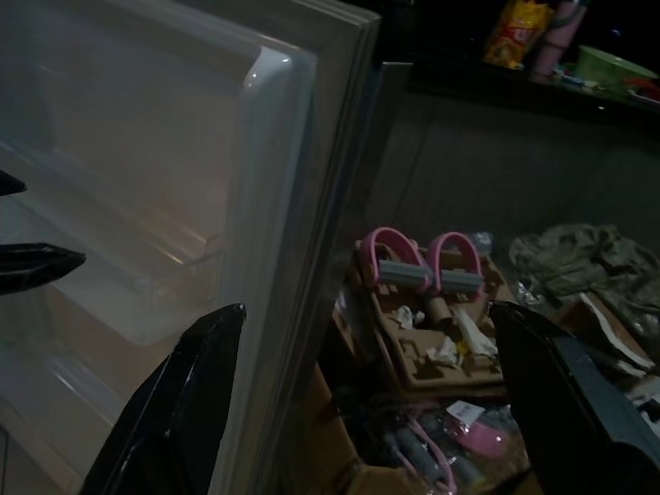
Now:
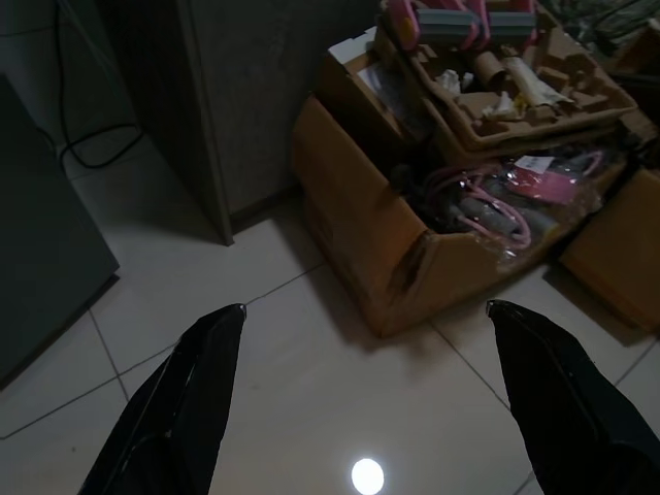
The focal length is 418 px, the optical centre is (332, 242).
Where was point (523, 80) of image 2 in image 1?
[465, 329]
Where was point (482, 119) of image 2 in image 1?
[425, 357]
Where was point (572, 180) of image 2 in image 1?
[498, 438]
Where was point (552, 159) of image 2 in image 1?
[482, 410]
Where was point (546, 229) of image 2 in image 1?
[472, 481]
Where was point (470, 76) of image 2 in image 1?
[422, 315]
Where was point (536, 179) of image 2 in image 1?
[463, 430]
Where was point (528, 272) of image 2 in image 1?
out of view
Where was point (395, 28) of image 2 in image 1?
[362, 267]
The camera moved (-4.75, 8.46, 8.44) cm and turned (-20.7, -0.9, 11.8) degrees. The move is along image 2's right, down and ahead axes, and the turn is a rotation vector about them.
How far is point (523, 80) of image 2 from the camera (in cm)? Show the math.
Match in image 1: (465, 329)
Lens distortion: small
Corrected for the turn = (465, 329) rotated by (20.7, 0.9, -11.8) degrees = (472, 147)
Shift in y = 147 − 80 = 67 px
Pixels from centre = 147 − 242 = -95 px
Depth = (focal length × move down − pixels from centre × move ahead) / shift = (418 × 8.46 − (-95) × 8.44) / 67 = (3536.28 − (-801.8)) / 67 = 4338.08 / 67 = 64.7 cm
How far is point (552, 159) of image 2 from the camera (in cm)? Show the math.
Match in image 1: (482, 410)
Lens distortion: small
Corrected for the turn = (482, 410) rotated by (20.7, 0.9, -11.8) degrees = (495, 220)
Shift in y = 220 − 159 = 61 px
Pixels from centre = 220 − 242 = -22 px
Depth = (focal length × move down − pixels from centre × move ahead) / shift = (418 × 8.46 − (-22) × 8.44) / 61 = (3536.28 − (-185.68)) / 61 = 3721.96 / 61 = 61.0 cm
